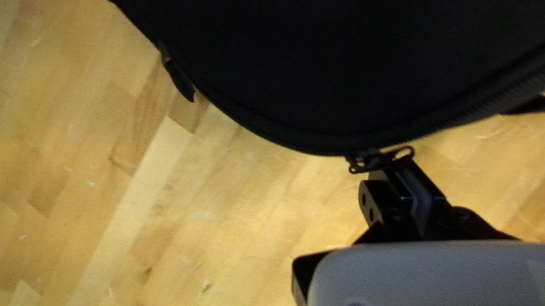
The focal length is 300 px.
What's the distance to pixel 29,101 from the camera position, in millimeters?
That's 269 mm.
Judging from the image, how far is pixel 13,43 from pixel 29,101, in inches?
About 2.1 in.
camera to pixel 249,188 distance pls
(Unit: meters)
Somewhere near 0.228 m.
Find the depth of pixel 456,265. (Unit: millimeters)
About 74 mm.
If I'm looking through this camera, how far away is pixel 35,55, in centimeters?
About 26.2 cm.
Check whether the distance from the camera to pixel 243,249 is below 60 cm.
yes
